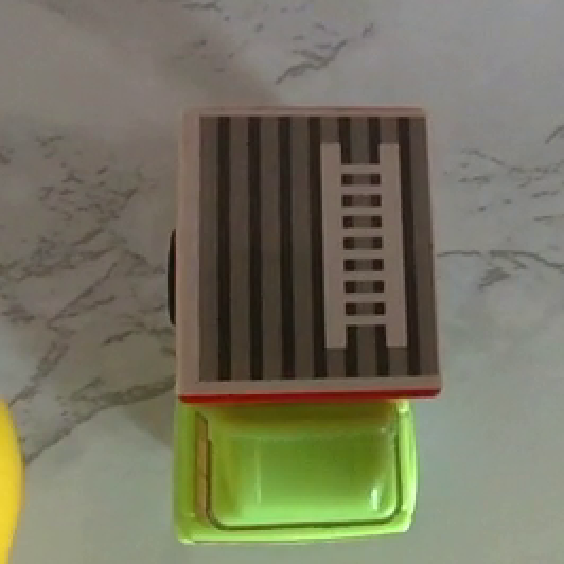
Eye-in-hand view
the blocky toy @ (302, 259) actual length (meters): 0.04
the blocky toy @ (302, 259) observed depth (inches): 3
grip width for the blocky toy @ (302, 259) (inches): 1
